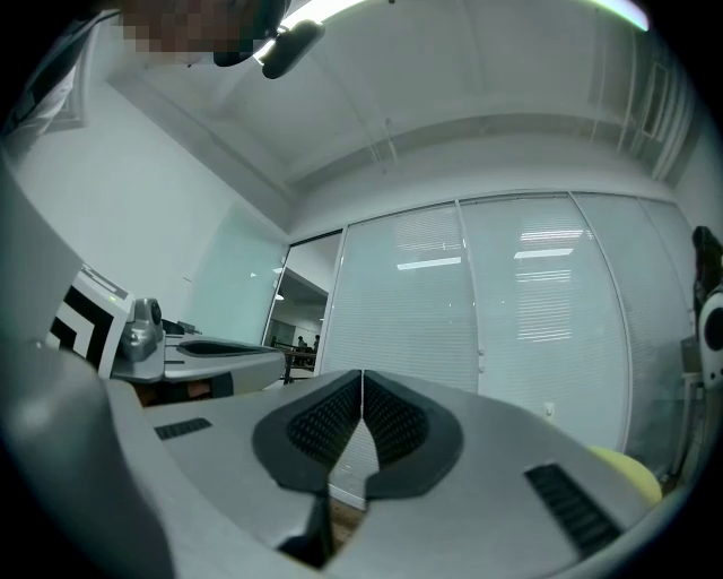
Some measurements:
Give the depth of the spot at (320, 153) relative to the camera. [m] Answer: 1.79 m.
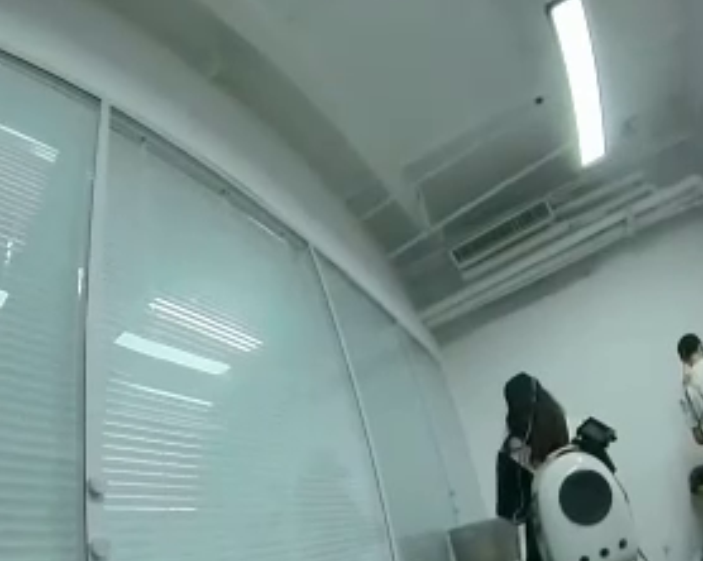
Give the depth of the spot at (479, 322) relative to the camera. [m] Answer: 3.67 m.
